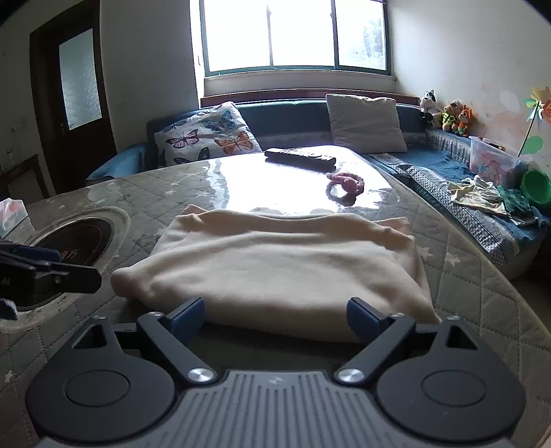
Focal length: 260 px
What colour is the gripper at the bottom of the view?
The gripper is black.
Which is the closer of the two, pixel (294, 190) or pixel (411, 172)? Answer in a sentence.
Between pixel (411, 172) and pixel (294, 190), the nearer to the camera turns out to be pixel (294, 190).
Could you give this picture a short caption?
Robot gripper facing a cloth on a table
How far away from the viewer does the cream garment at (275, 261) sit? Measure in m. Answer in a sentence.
The camera sees the cream garment at (275, 261) at a depth of 0.22 m.
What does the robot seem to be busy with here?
It seems to be handling or folding a piece of cloth laid out on the table.
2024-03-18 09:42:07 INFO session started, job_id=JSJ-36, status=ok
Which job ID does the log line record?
The log line records job ID JSJ-36.
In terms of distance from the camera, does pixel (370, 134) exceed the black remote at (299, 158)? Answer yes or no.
Yes.
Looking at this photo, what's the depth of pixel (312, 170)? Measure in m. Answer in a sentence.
The distance between the lens and pixel (312, 170) is 0.47 m.
